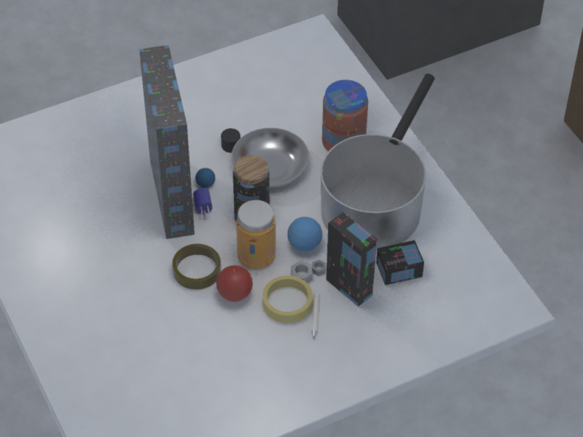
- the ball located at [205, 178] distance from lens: 2.99 m
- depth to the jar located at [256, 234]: 2.81 m
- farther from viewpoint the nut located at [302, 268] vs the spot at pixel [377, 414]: the spot at pixel [377, 414]
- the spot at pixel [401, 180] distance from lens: 3.02 m
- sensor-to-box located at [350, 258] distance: 2.75 m
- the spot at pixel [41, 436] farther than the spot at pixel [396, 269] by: 0.83 m
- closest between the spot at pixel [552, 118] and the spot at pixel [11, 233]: the spot at pixel [11, 233]
